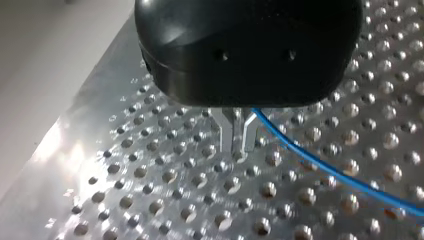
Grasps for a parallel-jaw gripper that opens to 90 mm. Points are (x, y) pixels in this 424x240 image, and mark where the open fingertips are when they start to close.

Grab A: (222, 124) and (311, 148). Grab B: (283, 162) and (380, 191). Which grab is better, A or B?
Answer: A

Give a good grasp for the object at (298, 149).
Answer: [[248, 177], [281, 104]]

